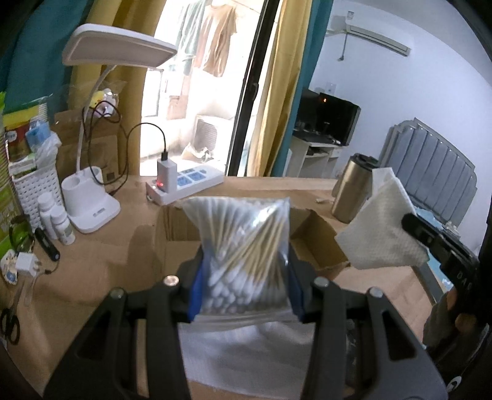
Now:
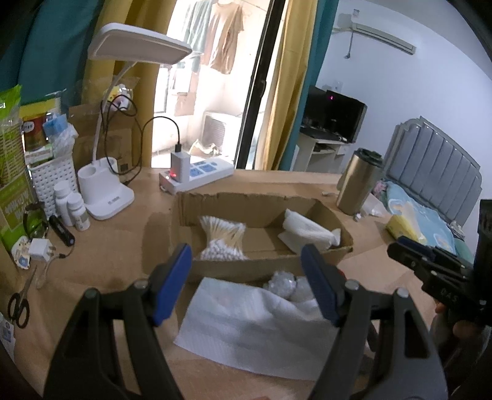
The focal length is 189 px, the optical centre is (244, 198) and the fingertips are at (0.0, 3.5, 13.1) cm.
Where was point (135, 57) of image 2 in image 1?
[114, 60]
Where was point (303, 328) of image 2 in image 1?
[297, 350]
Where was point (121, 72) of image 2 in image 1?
[101, 77]
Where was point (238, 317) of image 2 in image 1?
[228, 341]
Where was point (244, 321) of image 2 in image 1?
[235, 345]
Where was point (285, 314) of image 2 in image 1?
[278, 336]
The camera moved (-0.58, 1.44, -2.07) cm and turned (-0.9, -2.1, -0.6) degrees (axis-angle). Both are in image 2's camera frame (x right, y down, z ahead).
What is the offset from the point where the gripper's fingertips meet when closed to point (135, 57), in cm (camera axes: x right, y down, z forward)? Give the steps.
Match in image 1: (114, 60)
Lens distortion: too large to triangulate
Depth ≈ 14.4 cm
Right of the camera ≈ -12.7 cm
Down from the camera ≈ -16.5 cm
From the fingertips = (right, down, depth) - fingertips = (-12.7, -16.5, 14.4) - (0.0, 3.5, 13.1) = (-12.7, -20.0, 1.3) cm
Between the fingers? no
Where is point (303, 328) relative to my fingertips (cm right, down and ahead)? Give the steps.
Match in image 1: (297, 350)
Lens distortion: too large to triangulate
Depth ≈ 17.2 cm
Right of the camera ≈ 6.8 cm
Down from the camera ≈ 14.9 cm
From the fingertips = (right, down, depth) - fingertips = (6.8, 14.9, 17.2) - (0.0, 3.5, 13.1) = (6.8, 11.4, 4.1) cm
Between the fingers? no
